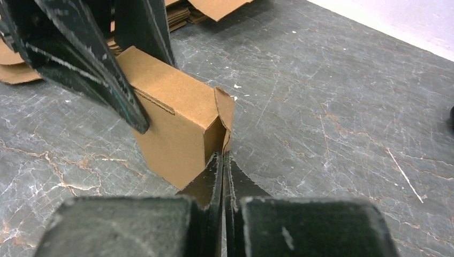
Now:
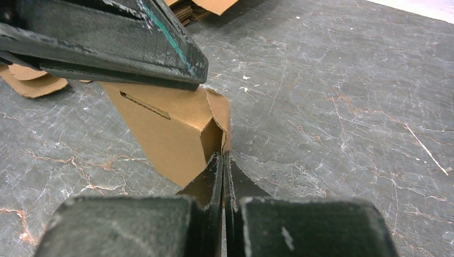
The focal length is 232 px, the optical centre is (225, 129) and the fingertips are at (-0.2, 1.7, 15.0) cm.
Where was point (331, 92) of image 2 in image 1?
[319, 109]
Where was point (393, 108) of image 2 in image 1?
[377, 132]
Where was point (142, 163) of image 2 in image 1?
[120, 164]
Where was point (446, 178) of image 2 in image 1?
[421, 206]
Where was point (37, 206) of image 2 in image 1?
[0, 202]
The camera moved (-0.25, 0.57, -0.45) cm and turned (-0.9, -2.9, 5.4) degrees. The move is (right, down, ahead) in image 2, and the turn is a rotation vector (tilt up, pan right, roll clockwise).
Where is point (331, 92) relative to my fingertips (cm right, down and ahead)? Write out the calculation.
Same point in image 1: (319, 109)
Lens distortion: small
With the camera's turn undone = (319, 109) rotated by (0.9, 2.9, -5.4) degrees = (331, 95)
Disparity in y = 95 − 92 = 3 px, too small to triangulate
Estimated depth ≈ 31.5 cm
Right of the camera = (x − centre x) × depth / focal length = (331 − 225) × 31.5 / 232 = 14.4 cm
Down from the camera = (y − centre y) × depth / focal length = (92 − 129) × 31.5 / 232 = -5.0 cm
Offset = (right, down, depth) − fingertips = (14.4, -5.0, 31.5) − (-0.2, 1.7, 15.0) = (14.6, -6.7, 16.5) cm
Between the fingers? no
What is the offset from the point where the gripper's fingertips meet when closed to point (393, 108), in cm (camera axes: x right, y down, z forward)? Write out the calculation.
Same point in image 1: (377, 132)
Lens distortion: small
With the camera's turn undone = (377, 132) rotated by (0.9, 2.9, -5.4) degrees = (394, 113)
Disparity in y = 113 − 108 = 5 px, too small to triangulate
Estimated depth ≈ 29.2 cm
Right of the camera ≈ 21.3 cm
Down from the camera ≈ -2.6 cm
Offset = (right, down, depth) − fingertips = (21.3, -2.6, 29.2) − (-0.2, 1.7, 15.0) = (21.5, -4.3, 14.2) cm
Between the fingers? no
